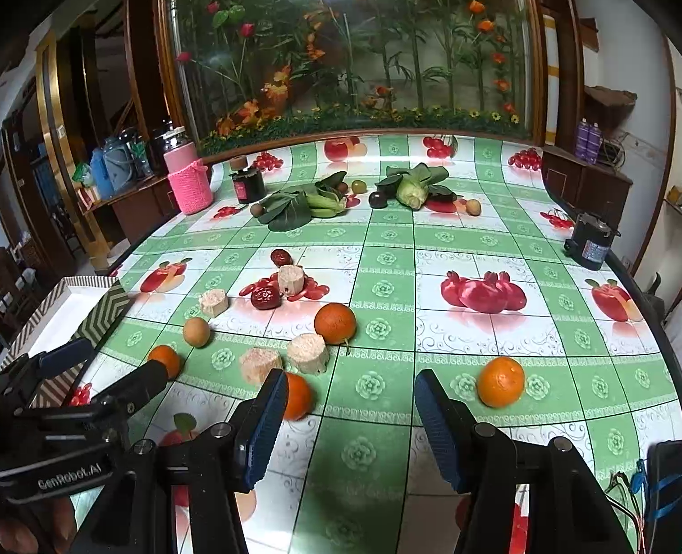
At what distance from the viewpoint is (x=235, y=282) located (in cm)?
29.6

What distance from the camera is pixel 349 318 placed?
202 millimetres

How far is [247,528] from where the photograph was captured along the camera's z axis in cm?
10.5

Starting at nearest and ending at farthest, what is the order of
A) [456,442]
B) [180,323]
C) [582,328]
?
[456,442] < [582,328] < [180,323]

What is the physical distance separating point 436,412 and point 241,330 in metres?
0.20

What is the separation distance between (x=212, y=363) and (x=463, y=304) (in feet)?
0.74

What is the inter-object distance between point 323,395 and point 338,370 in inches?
0.89

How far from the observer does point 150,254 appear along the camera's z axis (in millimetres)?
408

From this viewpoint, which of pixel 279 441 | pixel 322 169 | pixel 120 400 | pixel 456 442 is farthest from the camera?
pixel 322 169

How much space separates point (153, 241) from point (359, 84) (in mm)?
1125

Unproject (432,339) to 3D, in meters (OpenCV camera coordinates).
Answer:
(0.073, 0.048, 0.207)

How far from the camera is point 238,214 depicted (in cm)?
45.9

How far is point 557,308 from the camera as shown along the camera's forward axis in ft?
0.69

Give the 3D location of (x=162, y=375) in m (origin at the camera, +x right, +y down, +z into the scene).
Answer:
(-0.099, 0.051, 0.123)

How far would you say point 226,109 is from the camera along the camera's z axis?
1160 mm

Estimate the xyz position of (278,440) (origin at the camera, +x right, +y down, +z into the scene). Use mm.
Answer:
(-41, 103, 153)

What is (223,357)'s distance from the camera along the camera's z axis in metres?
0.21

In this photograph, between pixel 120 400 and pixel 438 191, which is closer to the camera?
pixel 120 400

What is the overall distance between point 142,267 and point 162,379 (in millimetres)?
350

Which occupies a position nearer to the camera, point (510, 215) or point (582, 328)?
point (582, 328)

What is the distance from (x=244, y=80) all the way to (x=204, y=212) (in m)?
1.02

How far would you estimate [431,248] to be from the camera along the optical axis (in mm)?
307

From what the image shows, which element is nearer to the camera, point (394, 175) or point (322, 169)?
point (394, 175)
